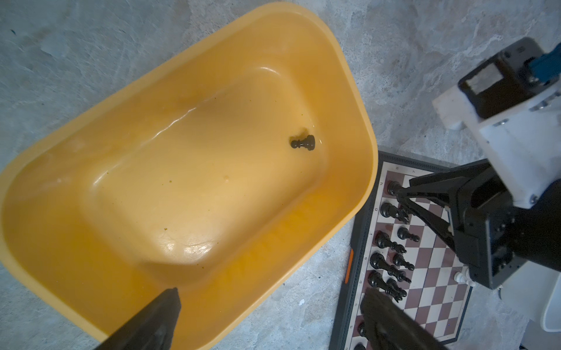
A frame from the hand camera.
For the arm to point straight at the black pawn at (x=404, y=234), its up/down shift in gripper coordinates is 3.4 inches down.
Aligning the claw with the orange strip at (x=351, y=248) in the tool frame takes 4.4 inches to the right and 3.9 inches down.
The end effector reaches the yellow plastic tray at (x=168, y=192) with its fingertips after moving 3.6 inches to the left, 0.1 inches up and 3.8 inches forward.
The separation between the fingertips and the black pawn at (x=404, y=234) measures 9.9 inches.
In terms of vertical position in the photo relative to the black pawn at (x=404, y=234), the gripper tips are further down.
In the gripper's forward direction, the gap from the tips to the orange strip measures 5.4 inches.
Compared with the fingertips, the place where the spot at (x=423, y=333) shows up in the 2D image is lower.
